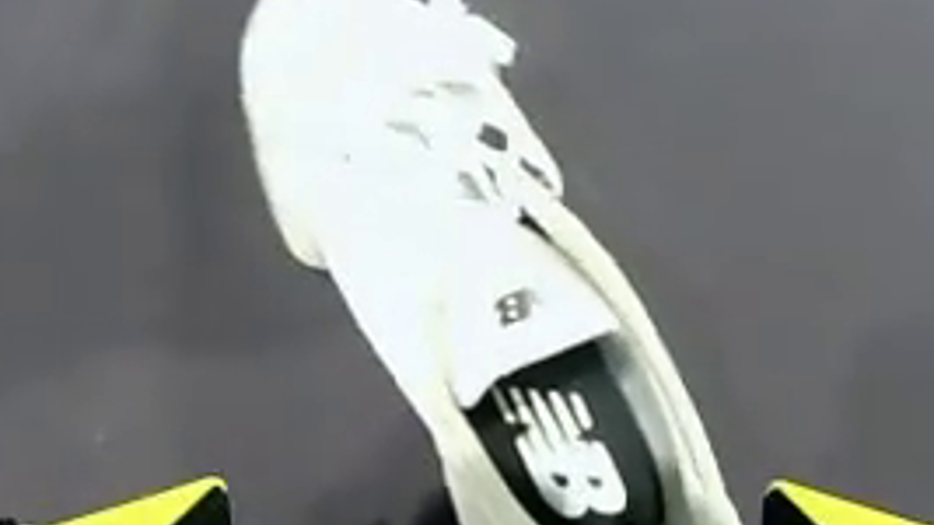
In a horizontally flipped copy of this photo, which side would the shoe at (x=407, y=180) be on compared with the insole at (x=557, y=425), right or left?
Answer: right
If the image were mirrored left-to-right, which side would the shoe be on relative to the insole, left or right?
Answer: right
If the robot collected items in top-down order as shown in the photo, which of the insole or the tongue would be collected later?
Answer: the insole
